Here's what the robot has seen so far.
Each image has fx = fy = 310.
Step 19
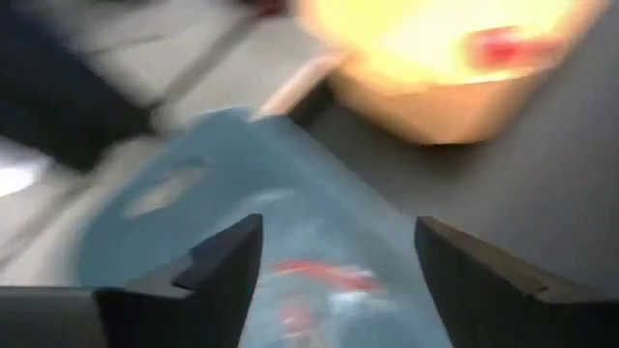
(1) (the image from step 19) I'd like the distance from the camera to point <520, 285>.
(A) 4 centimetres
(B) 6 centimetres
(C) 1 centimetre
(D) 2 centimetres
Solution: B
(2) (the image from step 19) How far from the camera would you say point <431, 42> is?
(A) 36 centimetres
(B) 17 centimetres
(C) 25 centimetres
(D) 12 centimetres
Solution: A
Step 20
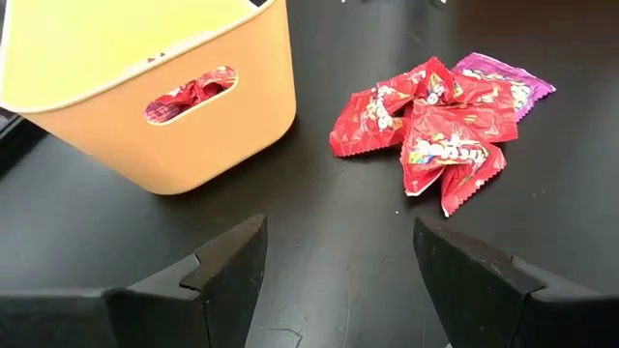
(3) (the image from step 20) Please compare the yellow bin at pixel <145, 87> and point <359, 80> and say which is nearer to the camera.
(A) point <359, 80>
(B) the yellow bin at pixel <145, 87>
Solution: B
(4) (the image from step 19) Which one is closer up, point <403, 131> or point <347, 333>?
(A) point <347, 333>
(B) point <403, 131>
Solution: A
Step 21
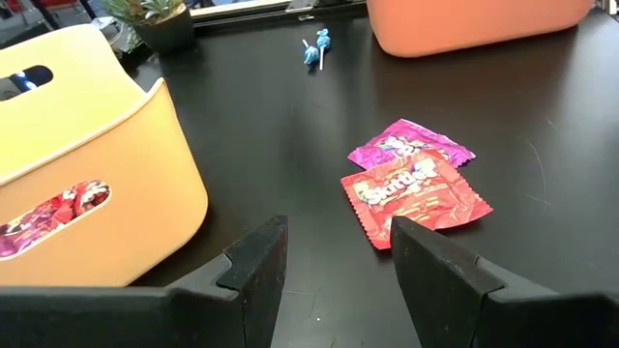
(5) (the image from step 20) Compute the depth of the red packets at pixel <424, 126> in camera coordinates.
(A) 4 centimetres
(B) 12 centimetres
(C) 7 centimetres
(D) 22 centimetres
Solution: D
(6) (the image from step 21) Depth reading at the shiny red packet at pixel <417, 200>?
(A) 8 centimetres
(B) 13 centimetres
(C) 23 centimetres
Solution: C
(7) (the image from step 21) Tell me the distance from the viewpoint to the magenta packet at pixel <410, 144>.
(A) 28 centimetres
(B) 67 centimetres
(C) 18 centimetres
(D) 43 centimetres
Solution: A
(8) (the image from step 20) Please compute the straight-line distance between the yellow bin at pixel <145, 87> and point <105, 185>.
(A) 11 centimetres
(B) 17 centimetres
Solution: B
